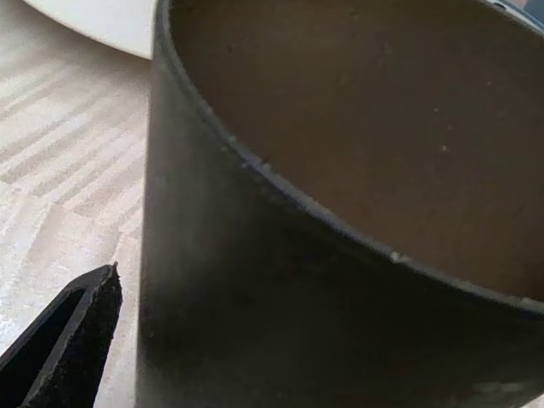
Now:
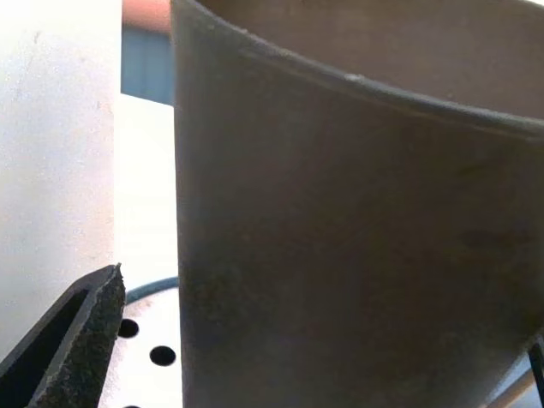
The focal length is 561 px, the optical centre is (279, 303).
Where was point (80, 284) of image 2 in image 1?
on the gripper
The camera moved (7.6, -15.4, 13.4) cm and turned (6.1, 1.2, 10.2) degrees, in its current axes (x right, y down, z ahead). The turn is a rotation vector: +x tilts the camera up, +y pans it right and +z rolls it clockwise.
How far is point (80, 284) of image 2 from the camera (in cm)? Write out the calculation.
Match in image 1: it moves with the camera, so can't triangulate
Depth by eye ~ 12.5 cm
